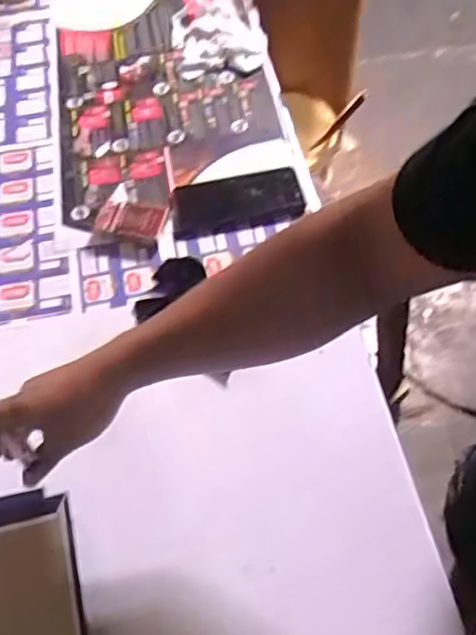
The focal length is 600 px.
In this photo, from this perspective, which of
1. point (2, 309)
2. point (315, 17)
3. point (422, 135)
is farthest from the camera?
point (422, 135)

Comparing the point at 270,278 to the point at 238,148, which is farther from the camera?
the point at 238,148

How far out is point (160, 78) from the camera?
95.0cm

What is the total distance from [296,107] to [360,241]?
134.7 cm

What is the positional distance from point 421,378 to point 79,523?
1.11 meters

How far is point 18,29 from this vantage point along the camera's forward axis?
3.345 feet

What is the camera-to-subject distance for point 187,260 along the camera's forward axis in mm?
730

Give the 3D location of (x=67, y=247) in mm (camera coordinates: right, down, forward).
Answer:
(-216, -88, 756)

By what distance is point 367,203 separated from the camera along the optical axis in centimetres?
41.8

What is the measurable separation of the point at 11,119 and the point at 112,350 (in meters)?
0.58

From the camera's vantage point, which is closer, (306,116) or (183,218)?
(183,218)

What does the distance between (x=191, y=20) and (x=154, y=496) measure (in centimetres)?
75.8

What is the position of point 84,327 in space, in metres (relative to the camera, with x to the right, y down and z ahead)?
(-0.182, 0.012, 0.702)

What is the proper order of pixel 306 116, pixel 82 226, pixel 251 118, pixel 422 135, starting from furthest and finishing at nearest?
1. pixel 422 135
2. pixel 306 116
3. pixel 251 118
4. pixel 82 226

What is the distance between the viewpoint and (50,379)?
0.48 metres

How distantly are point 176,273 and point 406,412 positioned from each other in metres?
0.94

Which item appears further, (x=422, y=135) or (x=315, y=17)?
(x=422, y=135)

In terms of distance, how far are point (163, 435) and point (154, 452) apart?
0.02m

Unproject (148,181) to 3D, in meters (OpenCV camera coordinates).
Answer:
(-0.120, -0.182, 0.809)

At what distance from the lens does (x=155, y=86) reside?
911 millimetres

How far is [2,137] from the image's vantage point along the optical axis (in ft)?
2.87

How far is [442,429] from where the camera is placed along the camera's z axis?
143.5 centimetres

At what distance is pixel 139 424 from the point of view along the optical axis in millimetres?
588
